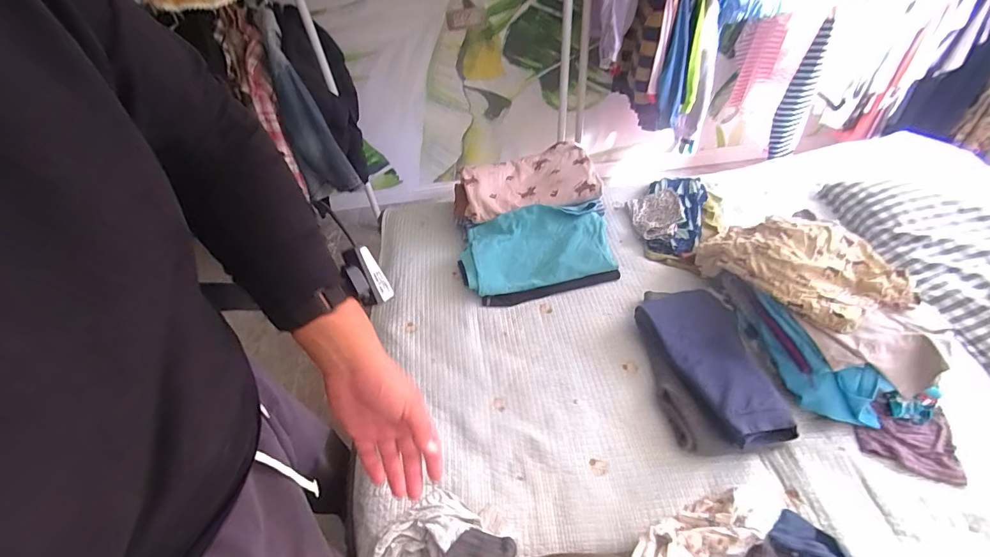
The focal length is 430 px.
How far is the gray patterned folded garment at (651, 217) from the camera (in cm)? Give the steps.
Edges: (631, 224), (683, 207)
True size ≈ 15.7 cm
Size in pixels = √((683 - 631)² + (224 - 207)²) = 55 px
Distance = focal length × true size / size in pixels = 430 × 15.7 / 55 = 122.7 cm
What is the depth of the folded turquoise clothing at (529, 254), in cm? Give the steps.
Edges: (459, 264), (606, 231)
True size ≈ 40.5 cm
Size in pixels = √((606 - 459)² + (264 - 231)²) = 151 px
Distance = focal length × true size / size in pixels = 430 × 40.5 / 151 = 115.3 cm
